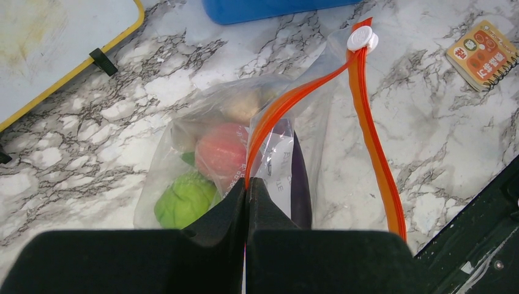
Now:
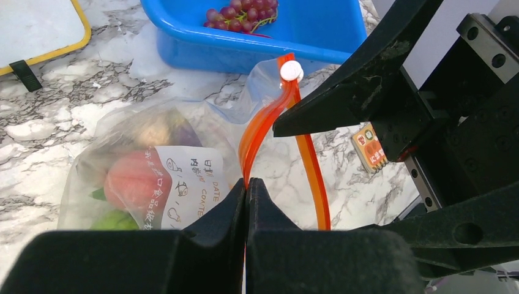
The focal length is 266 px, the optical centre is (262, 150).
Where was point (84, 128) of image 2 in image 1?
[158, 101]
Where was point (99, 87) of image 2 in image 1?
[163, 61]
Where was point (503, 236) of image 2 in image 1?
moved
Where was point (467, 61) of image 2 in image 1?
moved
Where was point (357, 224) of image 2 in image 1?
[473, 156]
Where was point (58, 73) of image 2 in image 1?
[128, 57]
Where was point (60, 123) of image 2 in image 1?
[139, 100]
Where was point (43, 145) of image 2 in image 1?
[129, 121]
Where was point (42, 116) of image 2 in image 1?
[124, 97]
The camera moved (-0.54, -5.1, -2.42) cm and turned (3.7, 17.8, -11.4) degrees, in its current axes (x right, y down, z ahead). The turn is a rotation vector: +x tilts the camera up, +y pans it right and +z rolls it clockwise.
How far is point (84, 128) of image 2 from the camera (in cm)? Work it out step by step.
Match in image 1: (158, 101)
Lens distortion: small
Corrected for the turn = (158, 101) rotated by (-3.7, -17.8, 11.4) degrees = (62, 79)
Parallax in y = 79 - 128 = -49 px
Pixels from centre = 79 - 150 = -71 px
Depth = (focal length * move down - pixels from centre * move ahead) / parallax = (266 * (-5.1) - (-71) * (-2.42)) / (-49) = (-1356.6 - 171.82) / (-49) = -1528.42 / (-49) = 31.2 cm
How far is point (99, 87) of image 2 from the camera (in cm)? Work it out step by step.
Match in image 1: (163, 61)
Lens distortion: small
Corrected for the turn = (163, 61) rotated by (-3.7, -17.8, 11.4) degrees = (80, 37)
Parallax in y = 37 - 87 = -50 px
Pixels from centre = 37 - 150 = -113 px
Depth = (focal length * move down - pixels from centre * move ahead) / parallax = (266 * (-5.1) - (-113) * (-2.42)) / (-50) = (-1356.6 - 273.46) / (-50) = -1630.06 / (-50) = 32.6 cm
